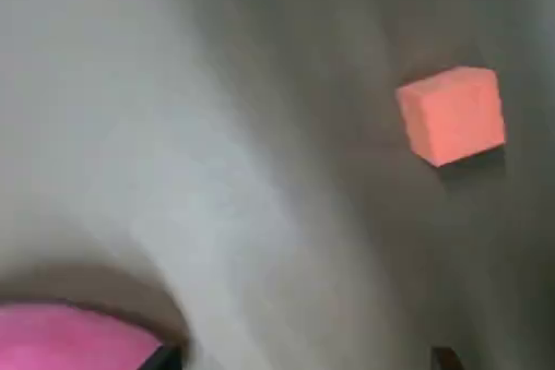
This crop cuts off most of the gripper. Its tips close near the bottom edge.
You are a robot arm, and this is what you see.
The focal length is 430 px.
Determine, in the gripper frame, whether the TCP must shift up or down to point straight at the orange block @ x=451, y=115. up
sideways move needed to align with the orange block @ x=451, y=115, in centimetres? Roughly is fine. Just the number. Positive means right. 10
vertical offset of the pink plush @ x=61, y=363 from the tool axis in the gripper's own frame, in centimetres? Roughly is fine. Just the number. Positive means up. -8
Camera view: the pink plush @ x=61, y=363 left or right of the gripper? left
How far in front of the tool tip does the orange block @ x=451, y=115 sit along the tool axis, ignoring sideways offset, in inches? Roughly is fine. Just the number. 8
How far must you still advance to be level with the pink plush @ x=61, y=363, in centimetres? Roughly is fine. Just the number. 14
